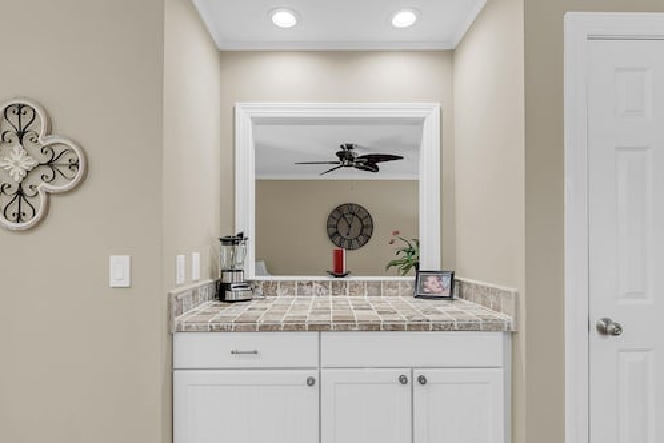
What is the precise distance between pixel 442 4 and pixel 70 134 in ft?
5.72

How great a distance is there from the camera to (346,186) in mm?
3789

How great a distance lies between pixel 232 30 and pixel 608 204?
197 cm

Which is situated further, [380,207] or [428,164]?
[380,207]

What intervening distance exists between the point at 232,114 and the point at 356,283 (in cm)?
118

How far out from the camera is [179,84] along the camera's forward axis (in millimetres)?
1923

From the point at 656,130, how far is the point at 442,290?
115 centimetres

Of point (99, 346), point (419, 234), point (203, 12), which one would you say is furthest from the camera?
point (419, 234)

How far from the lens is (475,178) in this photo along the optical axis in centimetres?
228

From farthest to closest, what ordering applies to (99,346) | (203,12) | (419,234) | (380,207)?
(380,207) > (419,234) > (203,12) > (99,346)

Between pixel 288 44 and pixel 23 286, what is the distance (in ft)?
5.77

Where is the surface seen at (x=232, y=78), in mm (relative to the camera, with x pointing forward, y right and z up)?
(2575, -556, 798)

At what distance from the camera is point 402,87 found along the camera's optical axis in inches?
102

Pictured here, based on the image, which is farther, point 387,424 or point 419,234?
point 419,234

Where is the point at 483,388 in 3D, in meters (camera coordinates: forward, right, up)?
(1.79, 0.60, -0.67)

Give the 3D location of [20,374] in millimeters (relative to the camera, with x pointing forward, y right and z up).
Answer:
(1677, -1176, -578)

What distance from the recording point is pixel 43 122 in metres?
1.69

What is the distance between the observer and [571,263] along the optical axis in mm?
1718

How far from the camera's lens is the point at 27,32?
1.74m

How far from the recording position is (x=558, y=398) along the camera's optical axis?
169 centimetres

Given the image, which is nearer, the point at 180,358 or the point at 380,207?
the point at 180,358

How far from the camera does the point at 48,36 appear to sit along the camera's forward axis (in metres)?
1.73

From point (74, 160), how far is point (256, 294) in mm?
1167
